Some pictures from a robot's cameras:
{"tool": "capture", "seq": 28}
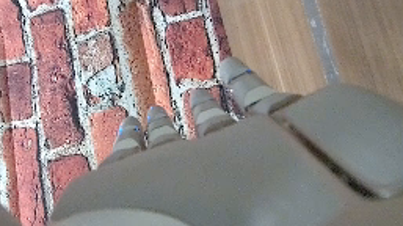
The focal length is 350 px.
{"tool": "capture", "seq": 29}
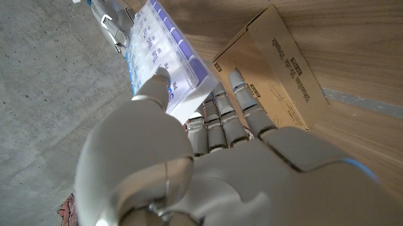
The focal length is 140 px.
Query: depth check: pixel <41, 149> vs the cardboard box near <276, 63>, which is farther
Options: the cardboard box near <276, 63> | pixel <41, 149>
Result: pixel <41, 149>
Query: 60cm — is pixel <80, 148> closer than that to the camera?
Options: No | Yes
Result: No
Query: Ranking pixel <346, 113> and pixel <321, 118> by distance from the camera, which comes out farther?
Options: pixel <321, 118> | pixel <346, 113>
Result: pixel <321, 118>
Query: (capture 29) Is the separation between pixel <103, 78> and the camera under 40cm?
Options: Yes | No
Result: No
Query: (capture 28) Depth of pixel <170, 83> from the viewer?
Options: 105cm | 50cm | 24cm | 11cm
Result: 50cm
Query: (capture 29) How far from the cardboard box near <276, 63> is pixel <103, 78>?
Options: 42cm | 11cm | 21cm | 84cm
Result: 84cm
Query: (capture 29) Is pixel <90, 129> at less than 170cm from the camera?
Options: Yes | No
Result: Yes
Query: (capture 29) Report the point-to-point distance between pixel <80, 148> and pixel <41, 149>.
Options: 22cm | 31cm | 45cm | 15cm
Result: 15cm
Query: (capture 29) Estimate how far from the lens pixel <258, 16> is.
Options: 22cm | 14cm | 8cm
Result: 22cm
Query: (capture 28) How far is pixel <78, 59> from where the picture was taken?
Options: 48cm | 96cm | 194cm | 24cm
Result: 48cm
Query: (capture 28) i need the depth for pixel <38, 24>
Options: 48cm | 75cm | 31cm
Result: 48cm
